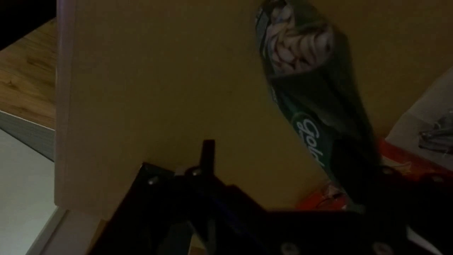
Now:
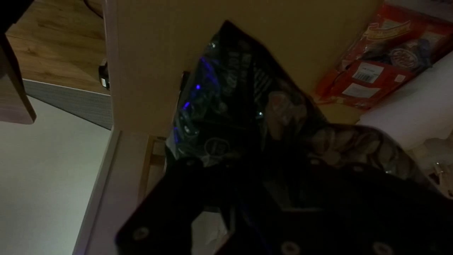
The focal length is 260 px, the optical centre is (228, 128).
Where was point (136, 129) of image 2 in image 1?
[80, 209]
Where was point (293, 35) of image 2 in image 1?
[276, 149]
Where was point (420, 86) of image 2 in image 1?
hidden
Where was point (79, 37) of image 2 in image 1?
hidden
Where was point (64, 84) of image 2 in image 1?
[38, 122]
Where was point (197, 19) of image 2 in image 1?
[166, 114]
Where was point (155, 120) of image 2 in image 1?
[104, 204]
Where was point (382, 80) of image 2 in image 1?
hidden
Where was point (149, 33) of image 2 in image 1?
[107, 117]
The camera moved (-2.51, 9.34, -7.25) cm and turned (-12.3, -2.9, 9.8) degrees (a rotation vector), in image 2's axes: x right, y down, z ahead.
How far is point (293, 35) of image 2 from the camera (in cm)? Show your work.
Same point in image 1: (276, 149)
Lens distortion: small
Corrected for the turn = (276, 149) rotated by (12.3, 2.9, -9.8) degrees = (288, 83)
Disparity in y = 83 - 35 = 48 px
Pixels from centre = 83 - 128 = -45 px
Depth = (focal length * move down - pixels from centre * move ahead) / disparity = (260 * 9.34 - (-45) * (-7.25)) / 48 = (2428.4 - 326.25) / 48 = 2102.15 / 48 = 43.8 cm
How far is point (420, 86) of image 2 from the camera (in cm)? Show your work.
Same point in image 1: hidden, so can't triangulate
Estimated depth ≈ 46.5 cm
